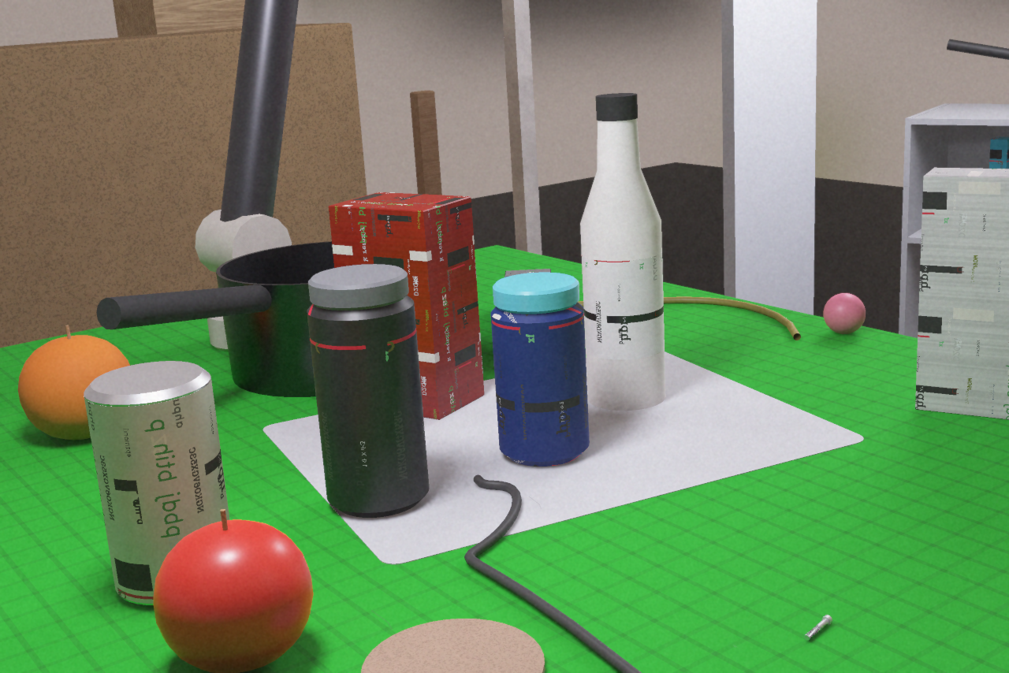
Comparing how far the can @ (154, 465) and the bottle @ (622, 269) are from the camera, the farther is the bottle.
Comparing how far the jar @ (540, 369) and pixel (819, 314) are from the camera, the farther is pixel (819, 314).
Comparing how far pixel (285, 265) and pixel (534, 308) are from the camera, the farther is pixel (285, 265).
